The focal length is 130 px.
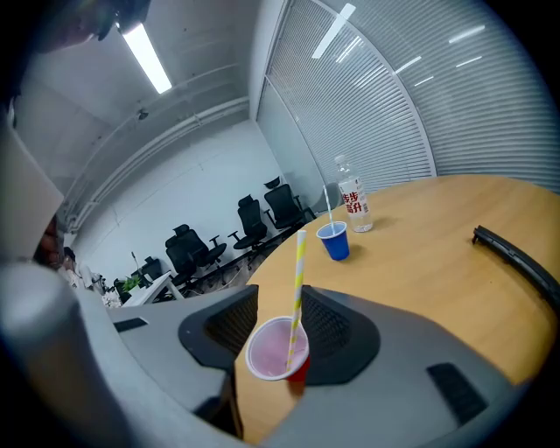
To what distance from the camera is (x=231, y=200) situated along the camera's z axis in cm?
254.2

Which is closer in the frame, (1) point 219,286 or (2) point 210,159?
(1) point 219,286

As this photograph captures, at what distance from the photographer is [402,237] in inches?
9.86

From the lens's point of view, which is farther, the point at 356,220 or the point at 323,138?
the point at 323,138

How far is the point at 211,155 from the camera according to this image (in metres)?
2.334

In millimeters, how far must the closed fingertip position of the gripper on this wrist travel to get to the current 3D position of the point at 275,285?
253

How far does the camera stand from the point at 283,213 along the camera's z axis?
8.237 feet

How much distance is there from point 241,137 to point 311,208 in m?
2.158

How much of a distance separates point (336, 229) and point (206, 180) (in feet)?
9.085

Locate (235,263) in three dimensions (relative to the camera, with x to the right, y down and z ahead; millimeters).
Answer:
(-953, 878, 2632)

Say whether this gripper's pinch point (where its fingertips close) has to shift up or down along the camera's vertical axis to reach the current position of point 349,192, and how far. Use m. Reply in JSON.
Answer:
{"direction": "up", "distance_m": 0.133}

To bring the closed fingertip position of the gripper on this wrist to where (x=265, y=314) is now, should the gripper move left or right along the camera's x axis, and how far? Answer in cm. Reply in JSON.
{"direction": "left", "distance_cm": 2.6}

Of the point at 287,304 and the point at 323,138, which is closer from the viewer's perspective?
the point at 287,304

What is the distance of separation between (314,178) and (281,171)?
1.153 meters

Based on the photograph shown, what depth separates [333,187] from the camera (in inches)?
48.62

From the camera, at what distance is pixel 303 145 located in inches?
58.19

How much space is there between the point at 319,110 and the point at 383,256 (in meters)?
1.282

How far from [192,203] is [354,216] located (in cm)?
286.8

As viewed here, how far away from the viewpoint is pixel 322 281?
10.67 inches

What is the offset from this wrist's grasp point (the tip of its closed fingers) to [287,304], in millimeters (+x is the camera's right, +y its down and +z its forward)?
(20, 121, 144)

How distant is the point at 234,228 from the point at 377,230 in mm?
2608

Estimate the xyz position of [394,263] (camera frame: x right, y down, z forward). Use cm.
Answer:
(22.2, 8.2, 20.7)

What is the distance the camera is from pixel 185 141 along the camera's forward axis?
7.102ft

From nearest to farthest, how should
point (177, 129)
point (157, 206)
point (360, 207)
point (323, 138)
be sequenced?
point (360, 207)
point (323, 138)
point (177, 129)
point (157, 206)

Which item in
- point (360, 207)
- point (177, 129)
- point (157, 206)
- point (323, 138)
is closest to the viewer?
point (360, 207)

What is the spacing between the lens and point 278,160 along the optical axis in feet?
7.901

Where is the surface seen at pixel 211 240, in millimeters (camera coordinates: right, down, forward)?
(-1373, 356, 2413)
